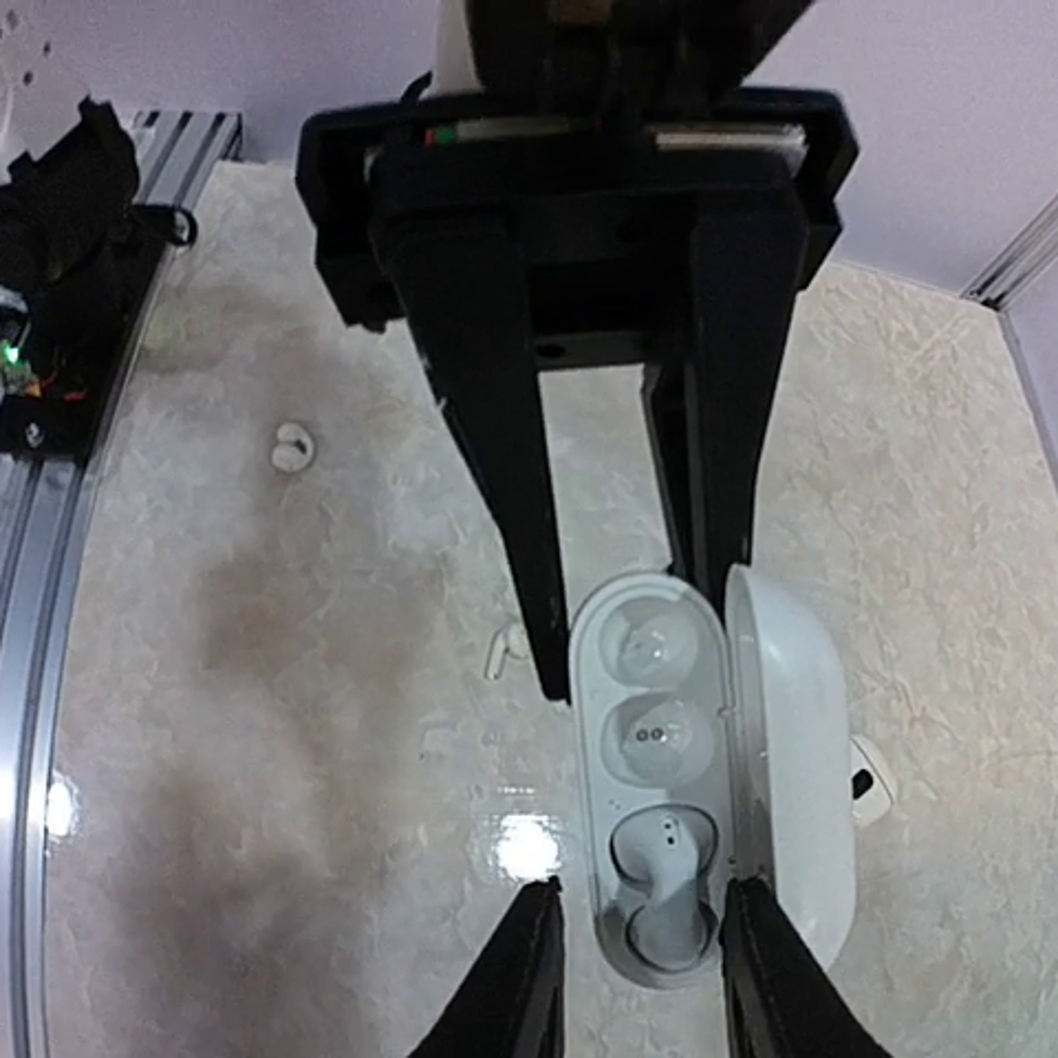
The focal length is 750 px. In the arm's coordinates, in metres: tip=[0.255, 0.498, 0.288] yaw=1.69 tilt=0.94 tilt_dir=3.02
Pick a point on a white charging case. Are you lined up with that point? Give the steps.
White charging case: at (702, 717)
Going straight down, the gripper lands at: (622, 911)
Error right in the picture ~ 0.009 m
Error up in the picture ~ 0.028 m
Picture right, in the arm's axes = (cos(yaw), sin(yaw)) = (cos(1.69), sin(1.69)) = (-0.119, 0.993)
Picture up, in the arm's axes = (-sin(yaw), cos(yaw)) = (-0.993, -0.119)
Move = error right * picture right + error up * picture up = 0.009 * (-0.119, 0.993) + 0.028 * (-0.993, -0.119) = (-0.029, 0.006) m
Target = tip + move = (0.255, 0.498) + (-0.029, 0.006) = (0.226, 0.504) m
Length of the move = sqrt((-0.029)**2 + 0.006**2) = 0.030 m
Lined up (within 0.02 m)? 0.030 >= 0.02, so no
